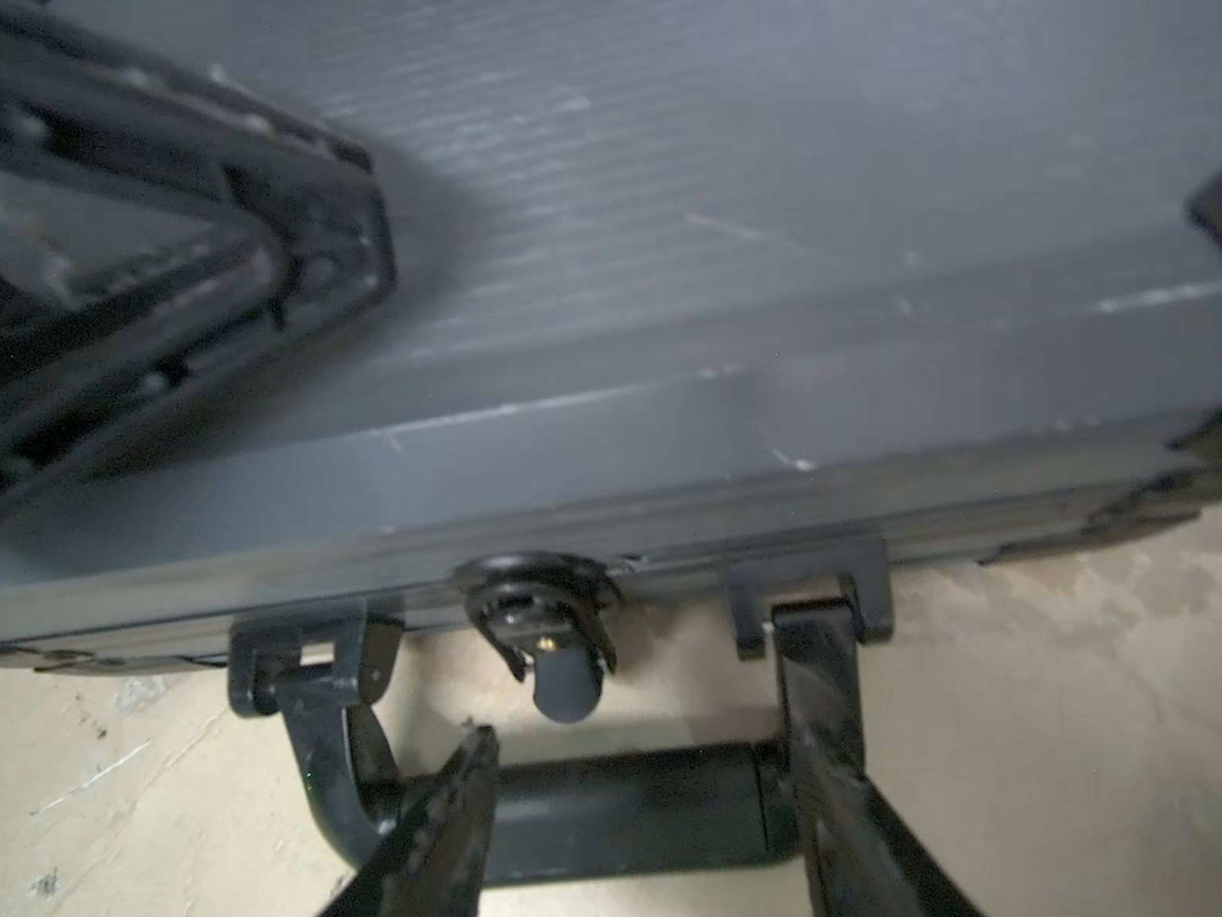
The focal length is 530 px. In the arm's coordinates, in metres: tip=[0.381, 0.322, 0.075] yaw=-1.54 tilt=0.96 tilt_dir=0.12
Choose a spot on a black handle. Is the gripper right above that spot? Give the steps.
Black handle: at (619, 811)
Where the gripper would land: (673, 764)
Offset right in the image ≈ -0.014 m
Offset up in the image ≈ -0.010 m
Image right, in the arm's axes = (cos(yaw), sin(yaw)) = (cos(-1.54), sin(-1.54)) = (0.031, -1.000)
Image up, in the arm's axes = (-sin(yaw), cos(yaw)) = (1.000, 0.031)
Move = offset right × image right + offset up × image up = -0.014 × (0.031, -1.000) + (-0.010) × (1.000, 0.031) = (-0.010, 0.014) m
Target = tip + move = (0.381, 0.322) + (-0.010, 0.014) = (0.371, 0.336) m
Length of the move = √((-0.010)² + 0.014²) = 0.017 m
Lined up (within 0.02 m)? 0.017 < 0.02, so yes
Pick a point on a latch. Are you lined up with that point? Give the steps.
Latch: at (548, 640)
Where the gripper would land: (673, 764)
Offset right in the image ≈ -0.025 m
Offset up in the image ≈ 0.024 m
Image right, in the arm's axes = (cos(yaw), sin(yaw)) = (cos(-1.54), sin(-1.54)) = (0.031, -1.000)
Image up, in the arm's axes = (-sin(yaw), cos(yaw)) = (1.000, 0.031)
Move = offset right × image right + offset up × image up = -0.025 × (0.031, -1.000) + 0.024 × (1.000, 0.031) = (0.023, 0.026) m
Target = tip + move = (0.381, 0.322) + (0.023, 0.026) = (0.404, 0.348) m
Length of the move = √(0.023² + 0.026²) = 0.035 m
Lined up (within 0.02 m)? 0.035 ≥ 0.02, so no
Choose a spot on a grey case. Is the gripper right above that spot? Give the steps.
Grey case: at (719, 203)
Where the gripper would land: (673, 764)
Offset right in the image ≈ 0.017 m
Offset up in the image ≈ 0.073 m
Image right, in the arm's axes = (cos(yaw), sin(yaw)) = (cos(-1.54), sin(-1.54)) = (0.031, -1.000)
Image up, in the arm's axes = (-sin(yaw), cos(yaw)) = (1.000, 0.031)
Move = offset right × image right + offset up × image up = 0.017 × (0.031, -1.000) + 0.073 × (1.000, 0.031) = (0.074, -0.015) m
Target = tip + move = (0.381, 0.322) + (0.074, -0.015) = (0.455, 0.307) m
Length of the move = √(0.074² + (-0.015)²) = 0.076 m
Lined up (within 0.02 m)? 0.076 ≥ 0.02, so no
